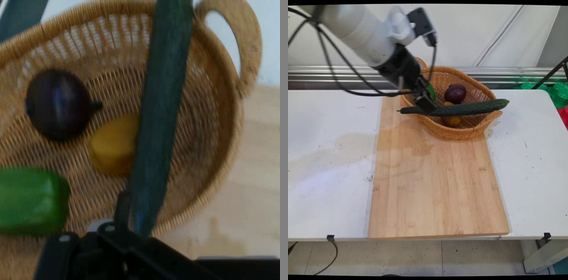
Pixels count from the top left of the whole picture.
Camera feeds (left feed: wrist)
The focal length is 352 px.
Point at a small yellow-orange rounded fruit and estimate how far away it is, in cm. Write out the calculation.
Position in the image: (113, 146)
Edges: (107, 175), (116, 117)
Size in the image = √((116 − 107)² + (175 − 117)²) = 59 px
Actual size ≈ 6.5 cm
Depth = focal length × actual size ÷ size in the image = 352 × 6.5 ÷ 59 = 38.8 cm
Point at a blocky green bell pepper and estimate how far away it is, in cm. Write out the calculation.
Position in the image: (24, 201)
Edges: (22, 236), (27, 167)
Size in the image = √((27 − 22)² + (236 − 167)²) = 69 px
Actual size ≈ 7.4 cm
Depth = focal length × actual size ÷ size in the image = 352 × 7.4 ÷ 69 = 37.8 cm
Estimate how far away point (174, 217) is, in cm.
32.0
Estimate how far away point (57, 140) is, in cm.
38.8
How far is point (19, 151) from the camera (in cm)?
43.8
